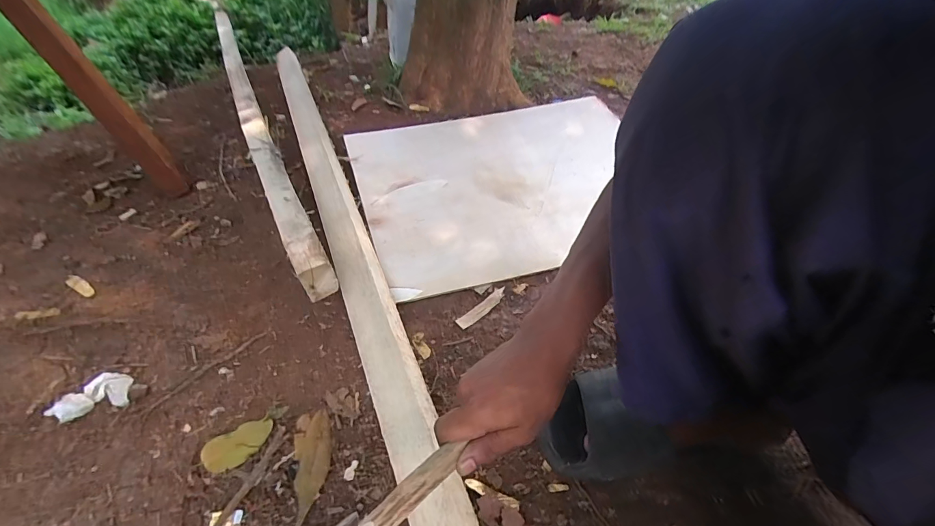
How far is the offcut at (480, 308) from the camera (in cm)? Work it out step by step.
Endpoints: (458, 325), (504, 289)
Physical span ≈ 8.8 cm
Apparent span = √((504 - 458)² + (325 - 289)²) = 58 px
Focal length ≈ 410 px
Depth = focal length · physical span / apparent span = 410 · 8.8 / 58 = 62.2 cm
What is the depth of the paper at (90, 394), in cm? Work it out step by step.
Endpoints: (44, 411), (130, 388)
Physical span ≈ 10.6 cm
Apparent span = √((130 - 44)² + (411 - 388)²) = 89 px
Depth = focal length · physical span / apparent span = 410 · 10.6 / 89 = 48.8 cm
